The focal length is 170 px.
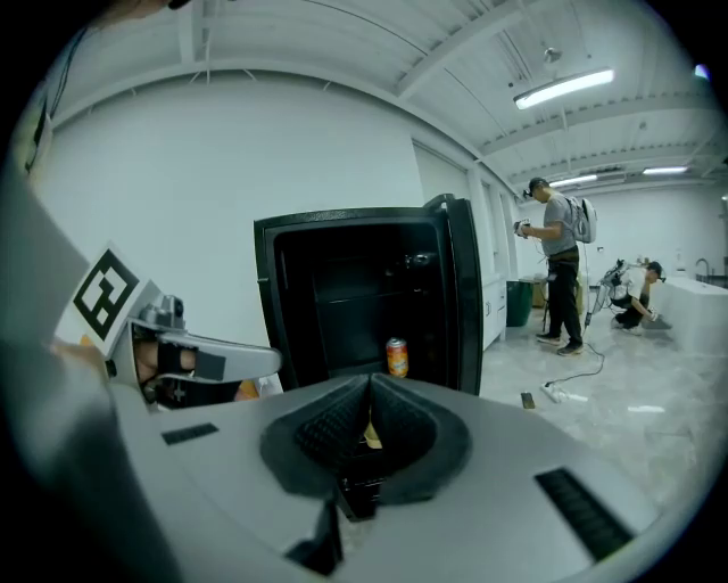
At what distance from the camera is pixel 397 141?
4.537 feet

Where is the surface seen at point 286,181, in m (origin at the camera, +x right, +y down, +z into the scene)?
(-0.496, -0.669, 0.887)

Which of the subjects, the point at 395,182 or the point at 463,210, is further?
the point at 395,182

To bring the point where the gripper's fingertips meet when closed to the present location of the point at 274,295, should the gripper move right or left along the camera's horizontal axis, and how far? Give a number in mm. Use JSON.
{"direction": "left", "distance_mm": 151}

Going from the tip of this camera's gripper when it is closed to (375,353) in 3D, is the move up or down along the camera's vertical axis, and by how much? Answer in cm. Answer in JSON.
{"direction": "down", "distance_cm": 18.0}

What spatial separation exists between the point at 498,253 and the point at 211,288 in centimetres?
452.6

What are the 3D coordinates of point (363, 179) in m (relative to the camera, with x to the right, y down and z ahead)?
(-0.030, -0.862, 1.187)

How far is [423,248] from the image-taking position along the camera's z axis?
359 mm

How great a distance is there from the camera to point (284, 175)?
0.879m

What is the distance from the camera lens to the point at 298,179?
3.042 ft

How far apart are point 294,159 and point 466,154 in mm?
3048

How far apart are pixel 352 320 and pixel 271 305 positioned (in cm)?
35.2

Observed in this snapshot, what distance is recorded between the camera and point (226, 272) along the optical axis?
0.755 meters

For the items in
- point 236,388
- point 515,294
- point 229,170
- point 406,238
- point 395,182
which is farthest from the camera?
point 515,294

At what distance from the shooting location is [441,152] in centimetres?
207.8

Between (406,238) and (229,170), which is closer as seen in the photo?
(406,238)

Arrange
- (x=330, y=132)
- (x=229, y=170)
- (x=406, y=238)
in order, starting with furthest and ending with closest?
(x=330, y=132), (x=229, y=170), (x=406, y=238)

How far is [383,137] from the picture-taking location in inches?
50.83

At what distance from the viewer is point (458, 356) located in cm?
30.9

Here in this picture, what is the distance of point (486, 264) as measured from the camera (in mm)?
2648

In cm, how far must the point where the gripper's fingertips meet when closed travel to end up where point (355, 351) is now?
52.6

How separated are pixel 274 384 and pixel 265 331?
1.108ft

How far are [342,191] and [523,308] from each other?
2680 mm

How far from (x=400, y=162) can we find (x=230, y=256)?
162.3 cm

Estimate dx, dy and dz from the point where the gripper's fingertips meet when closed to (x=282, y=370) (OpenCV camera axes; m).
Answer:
(-0.147, 0.092, 0.171)

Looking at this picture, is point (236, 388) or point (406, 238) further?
point (406, 238)

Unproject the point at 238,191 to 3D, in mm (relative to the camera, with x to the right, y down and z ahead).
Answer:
(-723, -555, 747)
